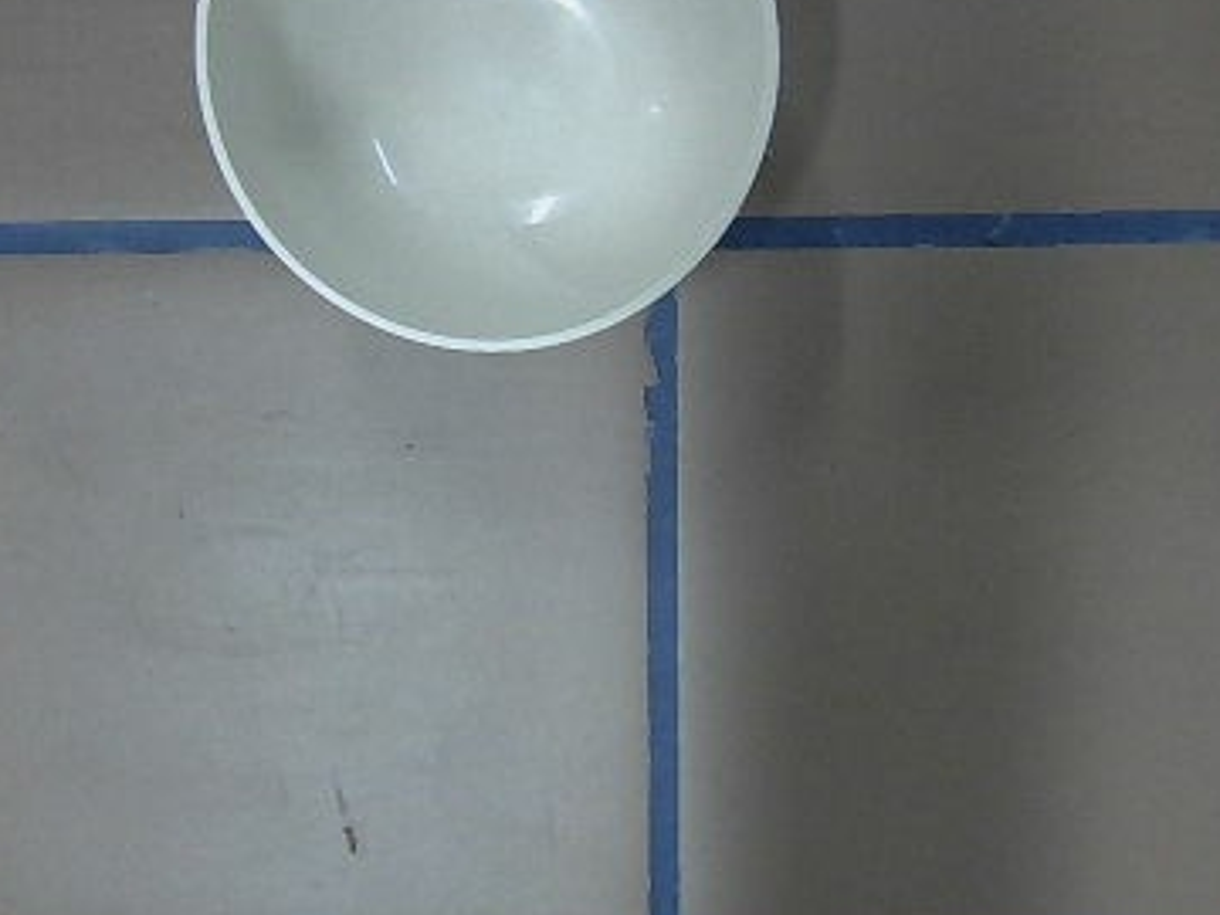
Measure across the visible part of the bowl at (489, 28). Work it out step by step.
Physical size: about 15.4 cm
Edge pixels: (198, 49), (777, 49)
Apparent size = 777 - 198 = 579 px
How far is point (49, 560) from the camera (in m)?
0.51
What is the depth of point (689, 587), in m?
0.51
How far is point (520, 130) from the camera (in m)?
0.48
